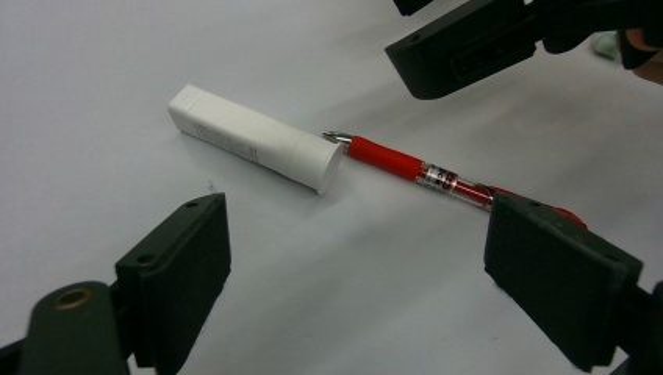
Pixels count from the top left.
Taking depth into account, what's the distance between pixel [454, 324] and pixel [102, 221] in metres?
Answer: About 0.167 m
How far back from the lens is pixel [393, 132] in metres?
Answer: About 0.199 m
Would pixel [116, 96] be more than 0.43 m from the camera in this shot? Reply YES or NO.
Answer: NO
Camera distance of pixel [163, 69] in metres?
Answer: About 0.207 m
